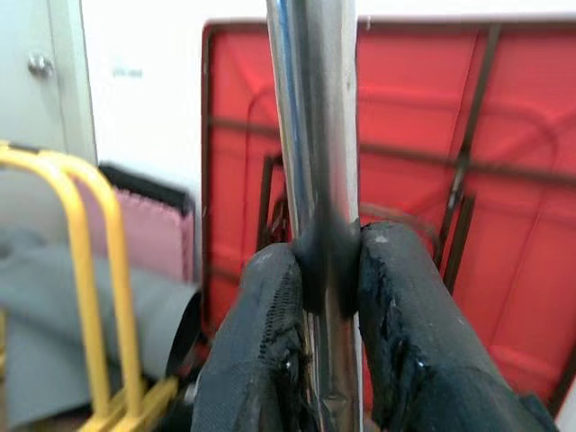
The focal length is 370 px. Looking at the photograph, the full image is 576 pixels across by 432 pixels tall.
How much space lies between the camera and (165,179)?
114.8cm

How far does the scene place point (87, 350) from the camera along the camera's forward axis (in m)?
0.904

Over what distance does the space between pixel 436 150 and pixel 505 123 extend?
112 millimetres

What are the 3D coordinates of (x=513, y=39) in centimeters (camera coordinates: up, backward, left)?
(26.6, -56.5, -34.9)

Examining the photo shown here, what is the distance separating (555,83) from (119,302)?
0.956 metres

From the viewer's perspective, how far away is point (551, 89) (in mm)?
558

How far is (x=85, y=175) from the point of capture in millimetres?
802

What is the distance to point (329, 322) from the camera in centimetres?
9.6

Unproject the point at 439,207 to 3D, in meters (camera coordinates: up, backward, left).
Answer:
(0.008, -0.680, -0.282)

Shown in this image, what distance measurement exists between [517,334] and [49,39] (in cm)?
155.4

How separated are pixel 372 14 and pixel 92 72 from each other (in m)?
0.986

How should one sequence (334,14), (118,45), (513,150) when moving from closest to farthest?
1. (334,14)
2. (513,150)
3. (118,45)

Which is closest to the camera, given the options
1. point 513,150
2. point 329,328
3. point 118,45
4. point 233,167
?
point 329,328

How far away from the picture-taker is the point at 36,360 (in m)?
0.984

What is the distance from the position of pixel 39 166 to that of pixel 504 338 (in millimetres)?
1001

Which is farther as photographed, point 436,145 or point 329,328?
point 436,145

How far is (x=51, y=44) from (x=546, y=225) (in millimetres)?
1491

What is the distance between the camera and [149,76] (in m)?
1.077

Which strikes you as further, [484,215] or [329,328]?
[484,215]

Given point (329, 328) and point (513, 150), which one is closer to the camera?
point (329, 328)

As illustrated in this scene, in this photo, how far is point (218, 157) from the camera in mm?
938

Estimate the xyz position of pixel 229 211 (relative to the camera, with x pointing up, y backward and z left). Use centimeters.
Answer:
(-0.1, -96.3, 15.0)

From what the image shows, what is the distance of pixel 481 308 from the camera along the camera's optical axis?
27.15 inches
